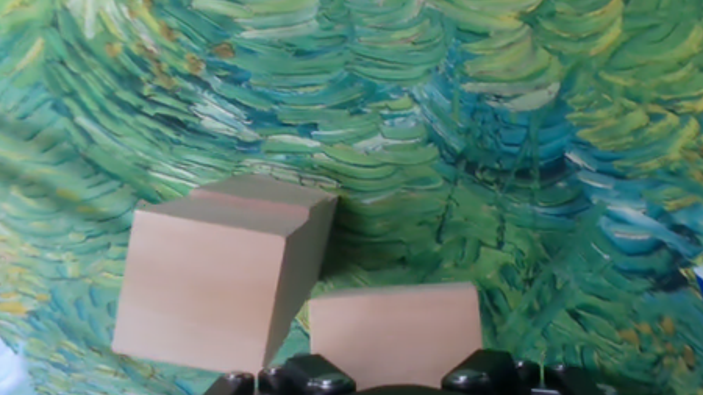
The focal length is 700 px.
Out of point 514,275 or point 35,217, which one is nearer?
point 514,275

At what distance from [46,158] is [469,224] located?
0.882ft

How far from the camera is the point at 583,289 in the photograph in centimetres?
43.5

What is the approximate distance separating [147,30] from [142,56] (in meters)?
0.02

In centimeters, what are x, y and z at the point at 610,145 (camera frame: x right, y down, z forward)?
(16.0, -3.2, 42.4)

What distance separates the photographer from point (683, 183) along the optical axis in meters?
0.42

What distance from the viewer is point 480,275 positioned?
440 millimetres

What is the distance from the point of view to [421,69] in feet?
1.42

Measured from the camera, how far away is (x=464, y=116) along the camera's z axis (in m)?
0.43

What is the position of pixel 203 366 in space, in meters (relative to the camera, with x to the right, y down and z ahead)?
(-0.057, 0.066, 0.285)

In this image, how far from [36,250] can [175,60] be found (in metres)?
0.15

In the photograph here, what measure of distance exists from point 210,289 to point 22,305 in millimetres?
248

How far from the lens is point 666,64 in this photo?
416 millimetres

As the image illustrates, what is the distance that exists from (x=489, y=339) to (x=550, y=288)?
0.164 ft

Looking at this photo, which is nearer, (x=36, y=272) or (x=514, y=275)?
(x=514, y=275)

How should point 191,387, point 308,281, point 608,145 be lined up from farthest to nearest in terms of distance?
point 191,387 → point 608,145 → point 308,281

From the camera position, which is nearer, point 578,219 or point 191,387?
point 578,219

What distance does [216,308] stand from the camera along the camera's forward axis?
282 millimetres

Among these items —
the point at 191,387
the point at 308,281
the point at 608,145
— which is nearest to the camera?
the point at 308,281

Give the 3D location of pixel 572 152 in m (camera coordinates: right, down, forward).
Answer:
(0.136, -0.028, 0.425)

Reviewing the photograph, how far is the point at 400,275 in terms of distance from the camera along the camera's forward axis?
17.49 inches

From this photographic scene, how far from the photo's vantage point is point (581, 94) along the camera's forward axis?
0.42 m

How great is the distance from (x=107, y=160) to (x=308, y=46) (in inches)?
5.74
